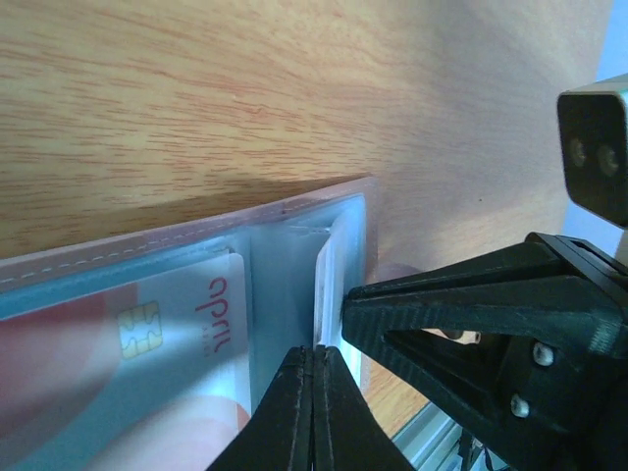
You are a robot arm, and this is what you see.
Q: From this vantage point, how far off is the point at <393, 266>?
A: approx. 0.187 metres
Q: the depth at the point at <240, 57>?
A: approx. 0.100 metres
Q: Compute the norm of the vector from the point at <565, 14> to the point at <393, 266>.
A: approx. 0.326 metres
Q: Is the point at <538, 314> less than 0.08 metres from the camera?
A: no
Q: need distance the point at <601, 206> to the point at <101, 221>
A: approx. 0.152 metres
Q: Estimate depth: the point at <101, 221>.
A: approx. 0.083 metres
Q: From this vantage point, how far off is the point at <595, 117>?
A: approx. 0.120 metres
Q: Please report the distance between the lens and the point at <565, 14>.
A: approx. 0.344 metres
